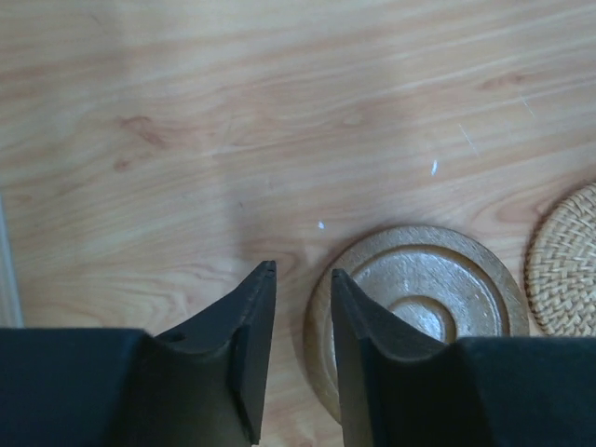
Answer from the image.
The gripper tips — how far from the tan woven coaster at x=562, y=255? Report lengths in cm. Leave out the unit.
13.5
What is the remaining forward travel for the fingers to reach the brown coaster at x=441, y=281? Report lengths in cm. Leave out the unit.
1.4
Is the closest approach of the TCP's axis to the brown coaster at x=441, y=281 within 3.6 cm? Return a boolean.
False
